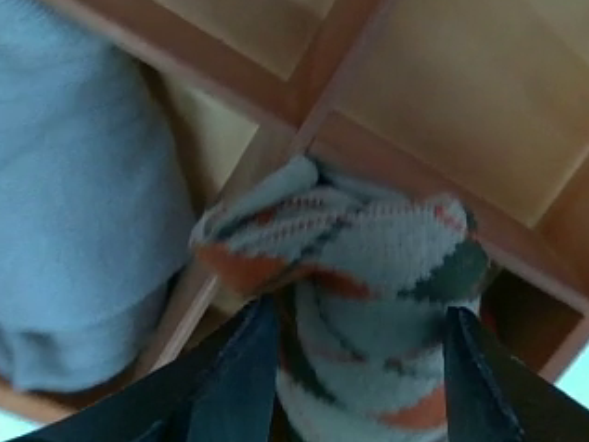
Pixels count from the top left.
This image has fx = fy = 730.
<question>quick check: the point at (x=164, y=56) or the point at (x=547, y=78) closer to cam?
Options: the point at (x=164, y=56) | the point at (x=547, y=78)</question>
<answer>the point at (x=164, y=56)</answer>
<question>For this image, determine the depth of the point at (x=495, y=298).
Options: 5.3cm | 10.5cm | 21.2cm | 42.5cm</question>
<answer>21.2cm</answer>
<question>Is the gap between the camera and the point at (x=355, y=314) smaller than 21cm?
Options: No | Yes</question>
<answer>Yes</answer>
